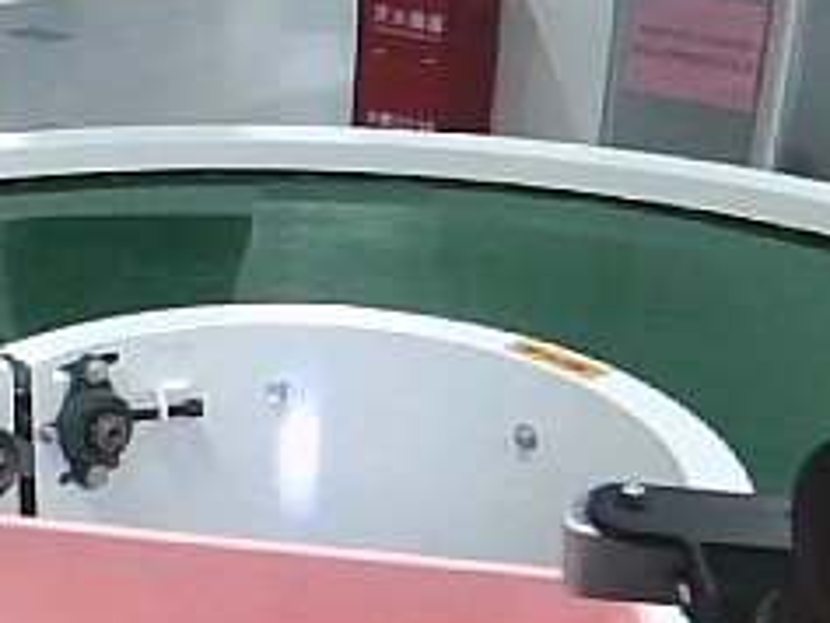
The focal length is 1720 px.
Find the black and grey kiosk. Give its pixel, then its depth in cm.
(744, 15), 331.3 cm
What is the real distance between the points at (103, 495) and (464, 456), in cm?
28.3
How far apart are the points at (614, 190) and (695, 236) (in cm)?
9.2
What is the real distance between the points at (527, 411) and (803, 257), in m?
0.54
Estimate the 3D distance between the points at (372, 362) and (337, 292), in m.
0.21
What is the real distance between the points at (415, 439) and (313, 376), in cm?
9.4
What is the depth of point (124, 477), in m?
1.36
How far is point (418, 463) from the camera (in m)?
1.36
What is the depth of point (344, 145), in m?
1.82
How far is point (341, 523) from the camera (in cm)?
140.7
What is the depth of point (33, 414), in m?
1.29
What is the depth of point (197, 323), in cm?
134.8
